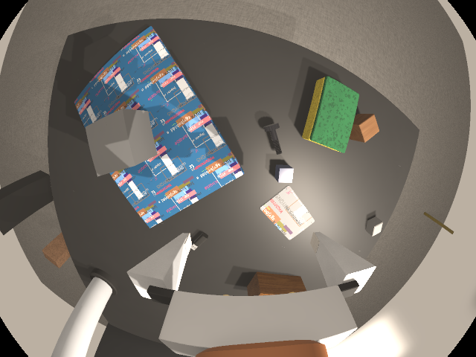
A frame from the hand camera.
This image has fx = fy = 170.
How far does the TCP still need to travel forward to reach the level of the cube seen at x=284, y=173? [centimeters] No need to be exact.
9 centimeters
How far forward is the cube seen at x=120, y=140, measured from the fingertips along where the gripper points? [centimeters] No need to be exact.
3 centimeters
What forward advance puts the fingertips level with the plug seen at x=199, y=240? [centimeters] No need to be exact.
9 centimeters
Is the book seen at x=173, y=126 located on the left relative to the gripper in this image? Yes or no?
Yes
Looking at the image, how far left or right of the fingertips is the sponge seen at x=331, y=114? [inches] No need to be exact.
Right: 4 inches
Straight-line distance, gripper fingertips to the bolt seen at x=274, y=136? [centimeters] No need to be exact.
13 centimeters
